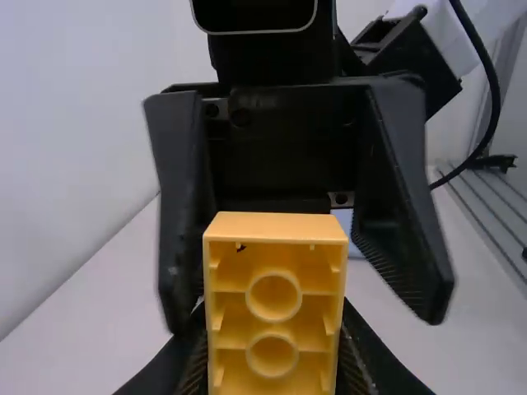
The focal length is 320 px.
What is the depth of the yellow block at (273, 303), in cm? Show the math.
Actual span ≈ 3.1 cm
Edges: (206, 303), (342, 303)
Span in the image = 342 − 206 = 136 px
Distance = focal length × actual span / span in the image = 320 × 3.1 / 136 = 7.3 cm
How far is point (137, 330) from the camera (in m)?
0.408
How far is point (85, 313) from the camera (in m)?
0.437
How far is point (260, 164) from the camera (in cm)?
13.9
